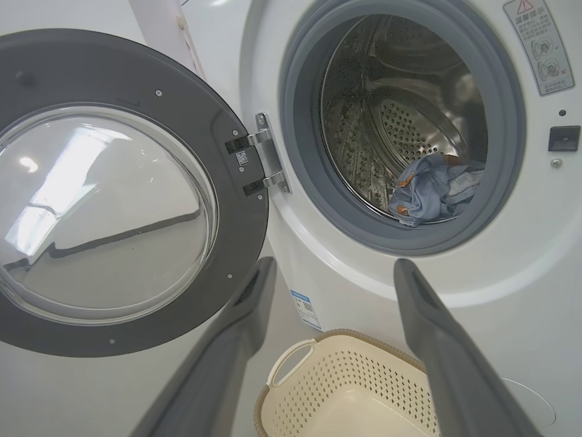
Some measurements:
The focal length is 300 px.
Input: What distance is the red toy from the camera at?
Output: Not found
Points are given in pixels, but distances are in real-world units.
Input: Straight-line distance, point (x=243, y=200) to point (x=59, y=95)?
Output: 258 mm
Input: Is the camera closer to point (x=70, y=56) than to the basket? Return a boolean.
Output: True
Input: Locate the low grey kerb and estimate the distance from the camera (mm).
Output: Not in this picture
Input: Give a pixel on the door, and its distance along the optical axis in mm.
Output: (x=90, y=206), 391 mm
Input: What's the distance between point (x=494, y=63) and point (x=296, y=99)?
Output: 253 mm
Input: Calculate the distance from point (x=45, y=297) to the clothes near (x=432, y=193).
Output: 554 mm
